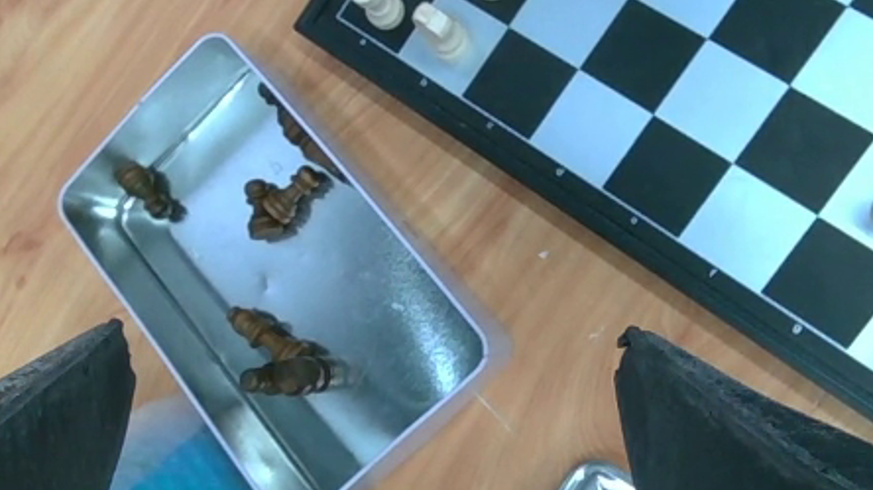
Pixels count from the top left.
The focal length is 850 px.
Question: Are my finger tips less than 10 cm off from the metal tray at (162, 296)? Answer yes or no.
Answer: No.

